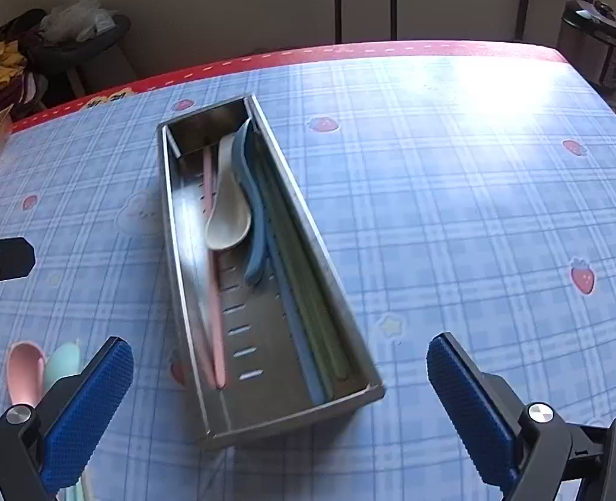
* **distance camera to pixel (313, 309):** 23.8 centimetres
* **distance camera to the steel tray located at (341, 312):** 19.5 centimetres
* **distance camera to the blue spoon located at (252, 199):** 27.3 centimetres
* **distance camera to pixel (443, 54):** 41.3 centimetres
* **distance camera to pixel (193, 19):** 97.2 centimetres
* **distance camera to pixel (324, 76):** 40.0 centimetres
